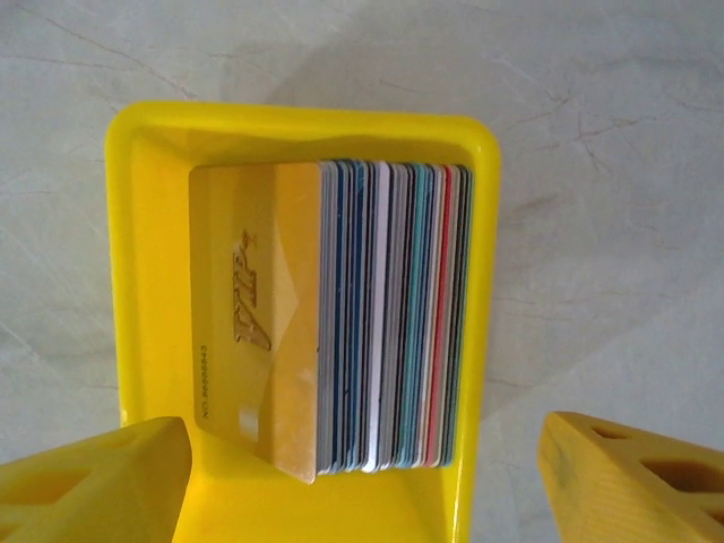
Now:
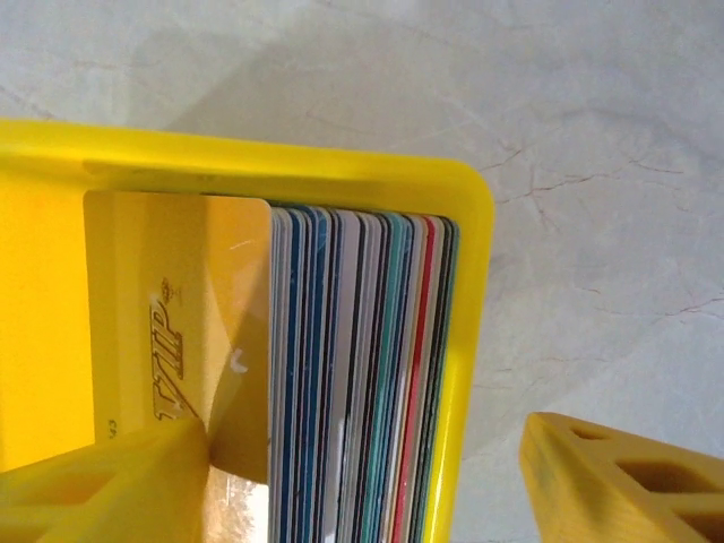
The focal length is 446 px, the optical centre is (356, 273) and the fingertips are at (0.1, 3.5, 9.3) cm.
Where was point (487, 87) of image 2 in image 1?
[532, 47]
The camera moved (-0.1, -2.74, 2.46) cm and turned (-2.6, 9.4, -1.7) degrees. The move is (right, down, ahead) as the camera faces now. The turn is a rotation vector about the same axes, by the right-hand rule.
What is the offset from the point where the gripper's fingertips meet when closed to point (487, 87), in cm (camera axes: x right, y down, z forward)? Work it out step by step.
Same point in image 1: (532, 47)
Lens distortion: small
With the camera's turn undone = (532, 47) rotated by (2.6, -9.4, 1.7) degrees = (462, 37)
Disparity in y = 37 − 87 = -50 px
Pixels from centre = 37 − 273 = -236 px
Depth = (focal length × move down − pixels from centre × move ahead) ÷ disparity = (446 × (-2.74) − (-236) × 2.46) ÷ (-50) = (-1222.04 − (-580.56)) ÷ (-50) = -641.48 ÷ (-50) = 12.8 cm
Right of the camera = (x − centre x) × depth ÷ focal length = (487 − 356) × 12.8 ÷ 446 = 3.8 cm
Down from the camera = (y − centre y) × depth ÷ focal length = (87 − 273) × 12.8 ÷ 446 = -5.3 cm
Offset = (right, down, depth) − fingertips = (3.8, -5.3, 12.8) − (0.1, 3.5, 9.3) = (3.7, -8.8, 3.5) cm
Between the fingers? no
